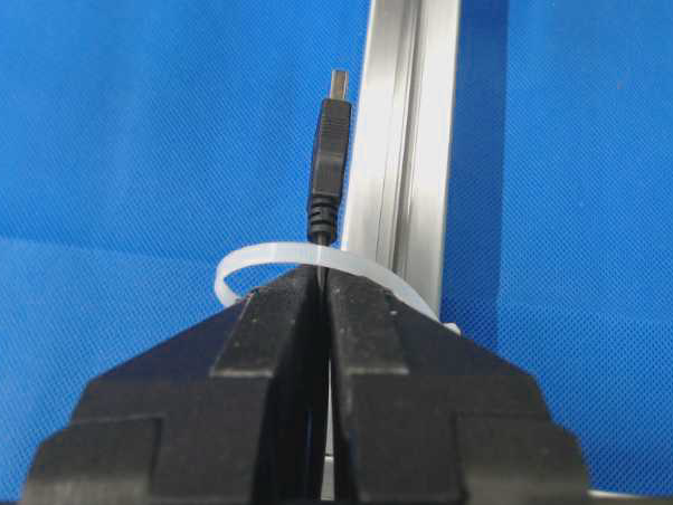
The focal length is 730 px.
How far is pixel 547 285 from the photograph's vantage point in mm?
237

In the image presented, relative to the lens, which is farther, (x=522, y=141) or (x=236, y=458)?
(x=522, y=141)

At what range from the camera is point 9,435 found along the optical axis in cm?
21.3

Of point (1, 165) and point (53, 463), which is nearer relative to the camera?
point (53, 463)

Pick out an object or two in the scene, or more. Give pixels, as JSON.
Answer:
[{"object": "wire", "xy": [328, 161]}]

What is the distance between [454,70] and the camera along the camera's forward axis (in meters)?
0.232

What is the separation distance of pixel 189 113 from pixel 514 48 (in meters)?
0.123

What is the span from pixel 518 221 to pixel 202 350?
0.576 ft

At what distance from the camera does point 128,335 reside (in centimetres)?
22.7

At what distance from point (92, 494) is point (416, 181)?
16.9cm

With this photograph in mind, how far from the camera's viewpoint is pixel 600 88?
268mm

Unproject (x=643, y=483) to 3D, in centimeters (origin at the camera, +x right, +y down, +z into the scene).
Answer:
(9.0, 6.8, 21.3)

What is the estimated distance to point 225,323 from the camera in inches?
4.15

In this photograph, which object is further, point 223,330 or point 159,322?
point 159,322

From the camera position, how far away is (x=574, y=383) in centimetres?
22.4

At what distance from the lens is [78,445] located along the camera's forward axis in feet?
0.222

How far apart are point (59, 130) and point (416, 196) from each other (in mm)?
130

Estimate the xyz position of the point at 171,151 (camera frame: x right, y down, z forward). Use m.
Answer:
(-0.058, -0.035, 0.254)
